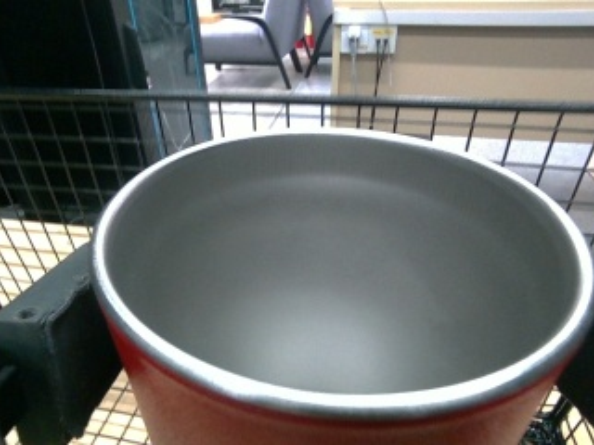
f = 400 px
Query: Tell me if the point at (518, 62) is farther away than the red cup at (340, 279).
Result: yep
Query: Give me the range from the camera to the point at (329, 76). (in meters) Number only.
Result: 3.27
Query: Distance of the point at (227, 193) from the lens (meters)? Number only.
Result: 0.12
Query: What's the distance to the point at (175, 28) from the camera position (meters)? Number only.
Result: 1.53
